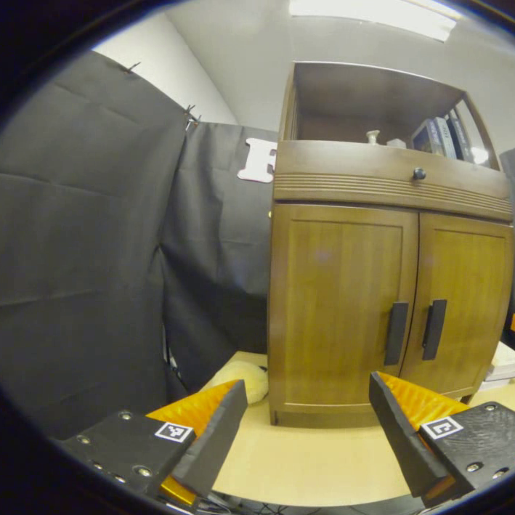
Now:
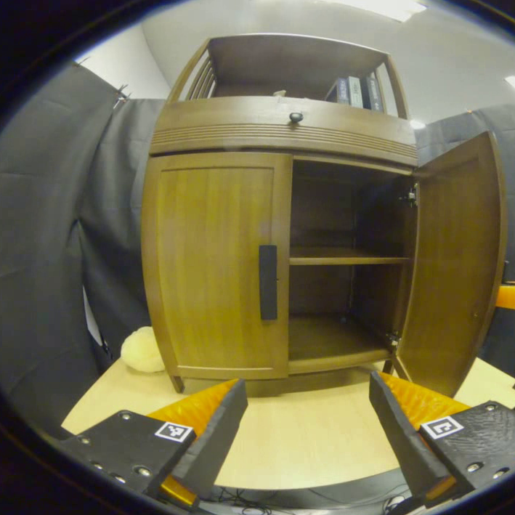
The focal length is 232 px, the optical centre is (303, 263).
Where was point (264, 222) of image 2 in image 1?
[393, 279]
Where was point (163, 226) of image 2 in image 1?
[296, 275]
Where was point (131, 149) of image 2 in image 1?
[213, 178]
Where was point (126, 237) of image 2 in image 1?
[214, 270]
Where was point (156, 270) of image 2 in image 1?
[284, 317]
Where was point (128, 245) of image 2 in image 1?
[218, 279]
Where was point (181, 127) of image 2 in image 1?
[307, 174]
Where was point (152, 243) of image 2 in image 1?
[283, 291]
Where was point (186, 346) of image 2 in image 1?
[300, 385]
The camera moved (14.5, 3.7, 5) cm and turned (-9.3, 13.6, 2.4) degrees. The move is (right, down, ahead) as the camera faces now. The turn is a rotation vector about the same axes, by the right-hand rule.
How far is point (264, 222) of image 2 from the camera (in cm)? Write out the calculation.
Same point in image 1: (393, 279)
Lens distortion: too large to triangulate
Depth by eye ≈ 41.8 cm
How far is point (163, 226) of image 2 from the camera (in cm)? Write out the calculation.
Same point in image 1: (296, 275)
Lens distortion: too large to triangulate
Depth by eye ≈ 37.4 cm
